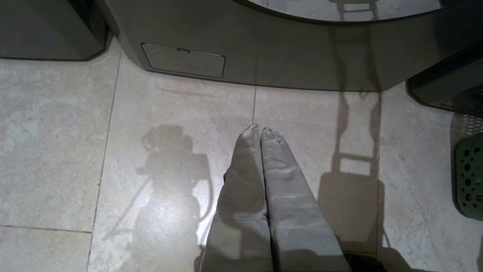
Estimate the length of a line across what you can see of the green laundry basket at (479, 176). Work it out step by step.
Actual size ≈ 20.2 cm
Edges: (479, 134), (479, 220)
Apparent size = 220 - 134 = 86 px
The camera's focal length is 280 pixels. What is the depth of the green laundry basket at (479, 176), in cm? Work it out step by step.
Depth = focal length × actual size / apparent size = 280 × 20.2 / 86 = 65.8 cm
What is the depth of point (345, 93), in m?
0.704
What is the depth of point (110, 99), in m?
0.643
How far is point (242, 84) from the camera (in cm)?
67.7
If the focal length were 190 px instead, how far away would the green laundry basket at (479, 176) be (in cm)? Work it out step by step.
Depth = focal length × actual size / apparent size = 190 × 20.2 / 86 = 44.6 cm
